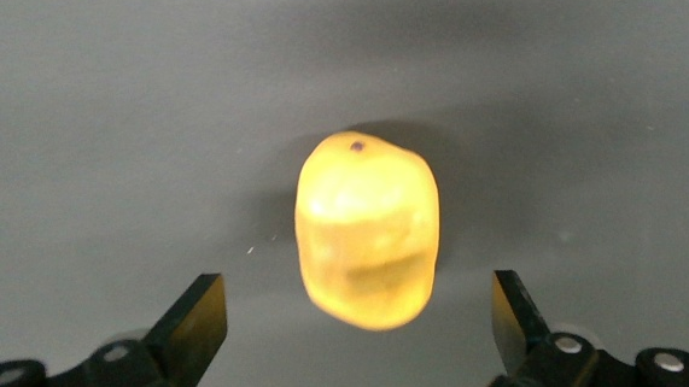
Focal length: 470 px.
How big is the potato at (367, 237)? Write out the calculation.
Actual size ~ 8.4 cm
Edge pixels: (367, 135), (367, 328)
Apparent size = 328 - 135 = 193 px
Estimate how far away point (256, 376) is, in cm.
26.6
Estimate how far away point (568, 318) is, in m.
0.26
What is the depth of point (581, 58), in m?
0.20
